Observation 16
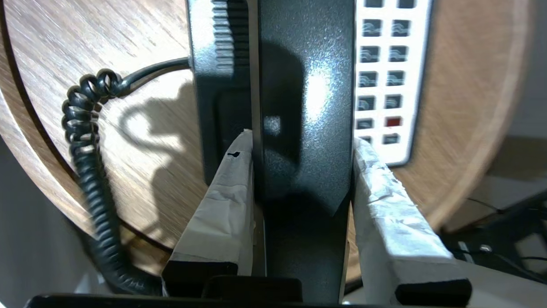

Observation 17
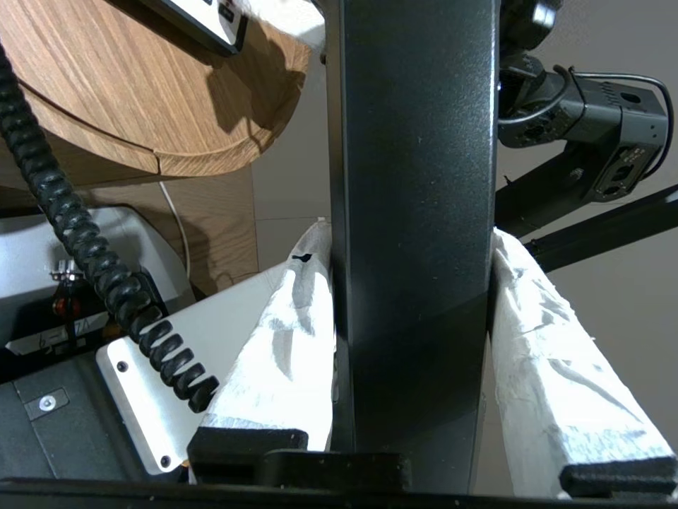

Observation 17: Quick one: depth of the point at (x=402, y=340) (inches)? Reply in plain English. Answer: The point at (x=402, y=340) sits 4.4 inches from the camera.
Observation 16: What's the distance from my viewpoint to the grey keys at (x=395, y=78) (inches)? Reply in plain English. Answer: The camera's distance to the grey keys at (x=395, y=78) comes out to 7.8 inches.
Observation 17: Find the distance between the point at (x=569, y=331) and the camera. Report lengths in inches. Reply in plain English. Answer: Seen from the camera, the point at (x=569, y=331) lies at a depth of 3.5 inches.
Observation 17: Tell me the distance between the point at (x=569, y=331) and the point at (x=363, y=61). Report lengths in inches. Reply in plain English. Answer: A straight line from the point at (x=569, y=331) to the point at (x=363, y=61) would be 2.7 inches long.
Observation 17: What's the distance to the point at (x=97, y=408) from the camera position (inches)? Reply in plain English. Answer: The point at (x=97, y=408) appears at a camera distance of 16.4 inches.
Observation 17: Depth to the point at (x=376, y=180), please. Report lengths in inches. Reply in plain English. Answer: Along the camera's viewing axis, the point at (x=376, y=180) is 4.0 inches out.
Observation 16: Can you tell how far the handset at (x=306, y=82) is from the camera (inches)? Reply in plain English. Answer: The distance from the camera to the handset at (x=306, y=82) is 4.2 inches.
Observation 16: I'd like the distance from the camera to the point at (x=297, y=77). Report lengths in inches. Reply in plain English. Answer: The camera sees the point at (x=297, y=77) at a depth of 4.2 inches.
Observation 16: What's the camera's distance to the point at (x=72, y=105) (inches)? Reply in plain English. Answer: The point at (x=72, y=105) sits 6.9 inches from the camera.
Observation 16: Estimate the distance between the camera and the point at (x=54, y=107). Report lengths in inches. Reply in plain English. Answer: The point at (x=54, y=107) appears at a camera distance of 7.2 inches.
